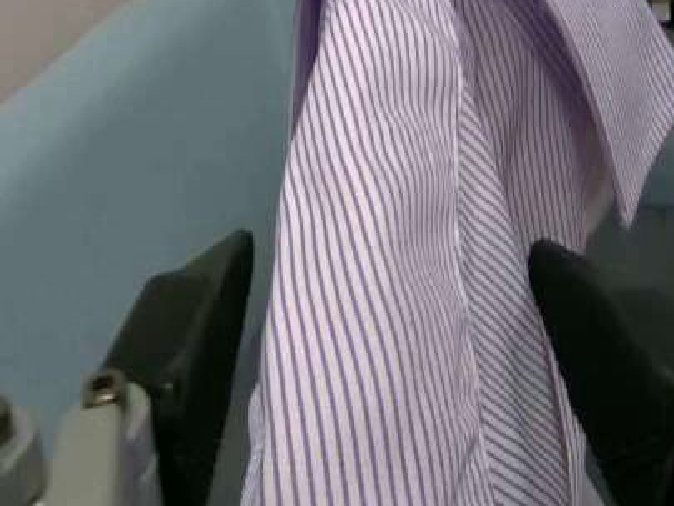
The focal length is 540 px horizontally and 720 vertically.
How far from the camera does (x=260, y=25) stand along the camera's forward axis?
872 millimetres

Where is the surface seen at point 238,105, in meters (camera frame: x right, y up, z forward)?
(-0.151, 0.169, 0.836)

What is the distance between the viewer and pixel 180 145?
0.738m

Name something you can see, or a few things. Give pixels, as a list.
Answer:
- shirt (430,290)

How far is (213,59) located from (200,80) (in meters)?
0.038

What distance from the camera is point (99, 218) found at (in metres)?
0.630

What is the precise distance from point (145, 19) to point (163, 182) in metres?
0.164

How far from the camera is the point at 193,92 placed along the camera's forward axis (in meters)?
0.757

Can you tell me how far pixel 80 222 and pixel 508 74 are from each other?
0.543 meters

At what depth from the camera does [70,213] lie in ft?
1.973

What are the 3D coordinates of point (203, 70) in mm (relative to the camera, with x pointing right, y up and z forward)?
(-188, 193, 771)

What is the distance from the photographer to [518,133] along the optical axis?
0.663ft

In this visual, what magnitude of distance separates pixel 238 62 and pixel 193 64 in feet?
0.310

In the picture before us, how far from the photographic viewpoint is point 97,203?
2.068 ft

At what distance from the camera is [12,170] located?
561 mm
